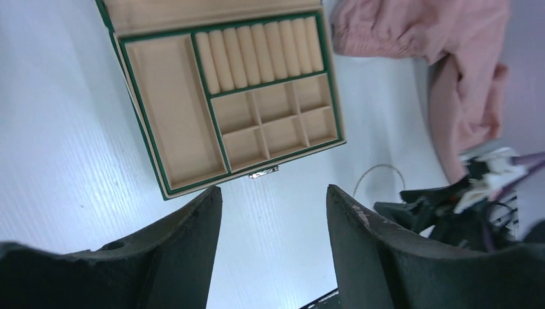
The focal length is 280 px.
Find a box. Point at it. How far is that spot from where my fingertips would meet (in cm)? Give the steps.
Where the fingertips would meet: pixel (273, 190), depth ≈ 14.9 cm
Box: pixel (225, 62), depth ≈ 29.2 cm
Forward = object depth - fingertip depth = 29.2 - 14.9 = 14.3 cm
Right of the fingertips ≈ -5.2 cm
Down from the fingertips ≈ -11.6 cm
Straight-line distance = √(forward² + right² + down²) = √(14.3² + (-5.2)² + (-11.6)²) = 19.1 cm
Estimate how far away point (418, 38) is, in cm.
37.5
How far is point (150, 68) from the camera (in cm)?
27.3
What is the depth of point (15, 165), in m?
0.285
